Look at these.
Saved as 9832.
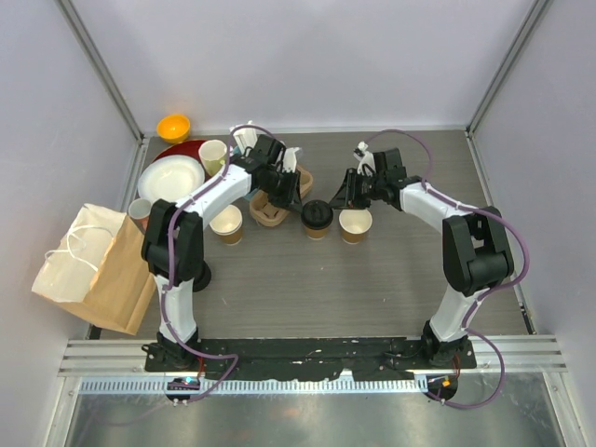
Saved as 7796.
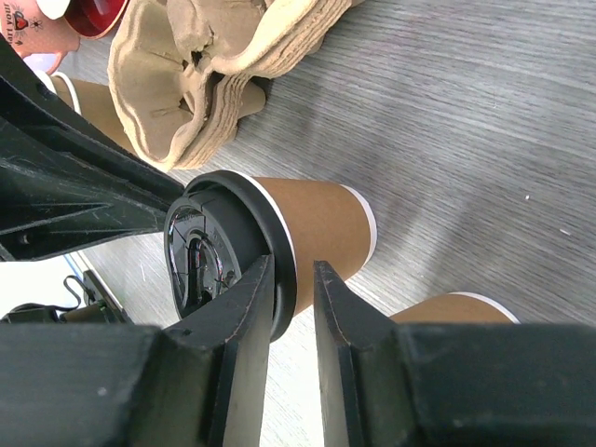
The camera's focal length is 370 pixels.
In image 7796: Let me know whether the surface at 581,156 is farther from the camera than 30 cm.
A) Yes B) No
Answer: B)
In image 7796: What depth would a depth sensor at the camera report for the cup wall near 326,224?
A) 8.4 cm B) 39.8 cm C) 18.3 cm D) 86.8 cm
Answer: C)
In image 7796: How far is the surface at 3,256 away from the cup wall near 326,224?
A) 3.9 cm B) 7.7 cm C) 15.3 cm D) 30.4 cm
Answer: C)
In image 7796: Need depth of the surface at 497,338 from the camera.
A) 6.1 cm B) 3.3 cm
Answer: B)
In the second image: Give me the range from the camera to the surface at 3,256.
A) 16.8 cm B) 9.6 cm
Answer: A)
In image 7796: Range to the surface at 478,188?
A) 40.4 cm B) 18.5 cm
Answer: B)
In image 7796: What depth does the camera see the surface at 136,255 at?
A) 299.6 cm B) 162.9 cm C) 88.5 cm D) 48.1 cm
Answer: D)
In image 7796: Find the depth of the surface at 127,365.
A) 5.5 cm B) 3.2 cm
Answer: B)
